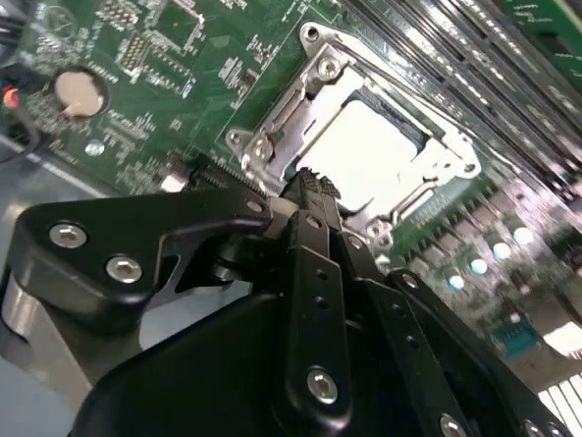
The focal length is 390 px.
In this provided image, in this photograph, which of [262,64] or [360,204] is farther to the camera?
[360,204]

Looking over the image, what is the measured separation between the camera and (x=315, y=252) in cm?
10.0

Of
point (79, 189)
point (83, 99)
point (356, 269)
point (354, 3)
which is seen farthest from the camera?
point (79, 189)

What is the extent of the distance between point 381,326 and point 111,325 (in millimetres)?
54

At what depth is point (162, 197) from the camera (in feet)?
0.305

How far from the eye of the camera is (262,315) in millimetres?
81

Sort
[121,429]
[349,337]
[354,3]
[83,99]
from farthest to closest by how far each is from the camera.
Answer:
[83,99] → [354,3] → [349,337] → [121,429]

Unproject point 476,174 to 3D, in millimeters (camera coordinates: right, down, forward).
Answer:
(87, -21, 183)

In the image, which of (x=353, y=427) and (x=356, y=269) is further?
(x=356, y=269)

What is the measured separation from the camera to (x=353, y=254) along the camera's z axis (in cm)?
11.7

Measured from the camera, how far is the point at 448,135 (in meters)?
0.172

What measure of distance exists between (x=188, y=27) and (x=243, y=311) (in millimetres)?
125

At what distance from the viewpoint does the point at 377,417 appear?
2.73 inches

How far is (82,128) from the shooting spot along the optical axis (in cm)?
18.0

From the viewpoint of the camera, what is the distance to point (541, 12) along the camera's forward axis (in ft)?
0.410

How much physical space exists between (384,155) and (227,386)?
0.133 meters

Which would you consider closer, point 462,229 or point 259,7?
point 259,7

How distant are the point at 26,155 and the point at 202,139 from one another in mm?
84

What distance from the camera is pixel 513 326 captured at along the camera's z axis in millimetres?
235

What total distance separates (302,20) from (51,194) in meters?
0.136

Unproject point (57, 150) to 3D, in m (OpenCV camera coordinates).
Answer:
(-0.115, -0.033, 0.188)

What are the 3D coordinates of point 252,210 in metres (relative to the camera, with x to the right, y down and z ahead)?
(-0.011, -0.002, 0.108)
